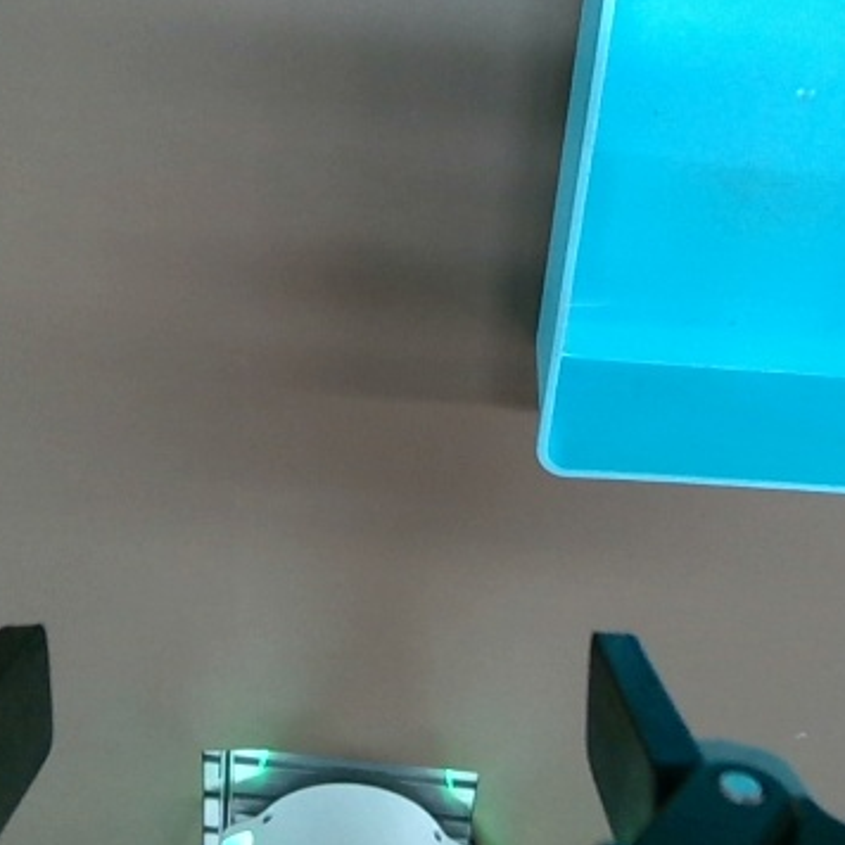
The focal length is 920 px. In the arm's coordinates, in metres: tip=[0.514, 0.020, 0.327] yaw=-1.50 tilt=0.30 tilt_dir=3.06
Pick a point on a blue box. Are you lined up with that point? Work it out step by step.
Blue box: at (843, 269)
Spot straight below the gripper: (388, 180)
Gap right in the image: about 0.235 m
Gap up in the image: about -0.045 m
Image right, in the arm's axes = (cos(yaw), sin(yaw)) = (cos(-1.50), sin(-1.50)) = (0.071, -0.997)
Image up, in the arm's axes = (-sin(yaw), cos(yaw)) = (0.997, 0.071)
Move = gap right * image right + gap up * image up = 0.235 * (0.071, -0.997) + (-0.045) * (0.997, 0.071) = (-0.028, -0.237) m
Target = tip + move = (0.514, 0.020) + (-0.028, -0.237) = (0.486, -0.217) m
Distance to move = sqrt((-0.028)^2 + (-0.237)^2) = 0.239 m
Lined up (within 0.02 m)? 0.239 >= 0.02, so no
